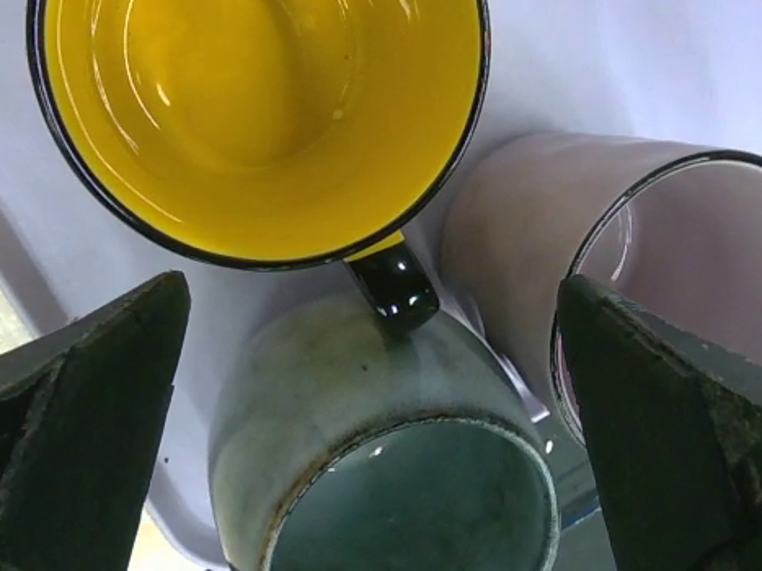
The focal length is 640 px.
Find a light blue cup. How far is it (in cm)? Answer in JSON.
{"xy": [381, 473], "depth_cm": 22.7}
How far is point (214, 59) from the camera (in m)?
0.19
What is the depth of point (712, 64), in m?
0.25
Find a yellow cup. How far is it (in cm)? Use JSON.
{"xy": [256, 8], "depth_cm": 19.3}
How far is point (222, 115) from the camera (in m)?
0.20
